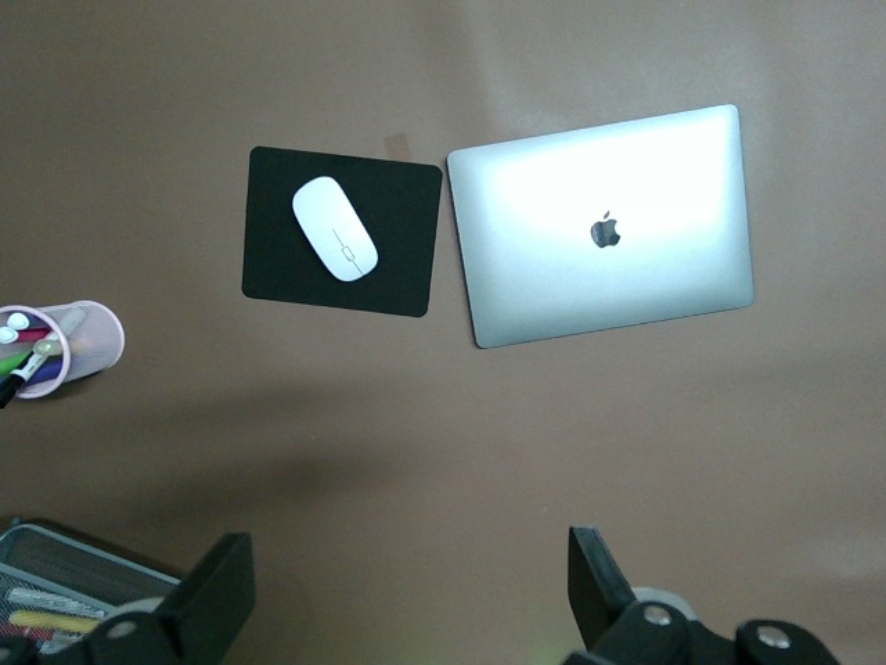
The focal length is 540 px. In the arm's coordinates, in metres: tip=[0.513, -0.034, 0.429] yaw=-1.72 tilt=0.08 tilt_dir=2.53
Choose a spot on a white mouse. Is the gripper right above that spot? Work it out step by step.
White mouse: at (337, 234)
Where the gripper would land: (452, 330)
Error right in the image ≈ -0.118 m
Error up in the image ≈ 0.107 m
Image right, in the arm's axes = (cos(yaw), sin(yaw)) = (cos(-1.72), sin(-1.72)) = (-0.149, -0.989)
Image up, in the arm's axes = (-sin(yaw), cos(yaw)) = (0.989, -0.149)
Move = error right × image right + error up × image up = -0.118 × (-0.149, -0.989) + 0.107 × (0.989, -0.149) = (0.123, 0.101) m
Goal = tip + move = (0.513, -0.034) + (0.123, 0.101) = (0.636, 0.067) m
Length of the move = √(0.123² + 0.101²) = 0.159 m
Lined up (within 0.02 m)? 0.159 ≥ 0.02, so no
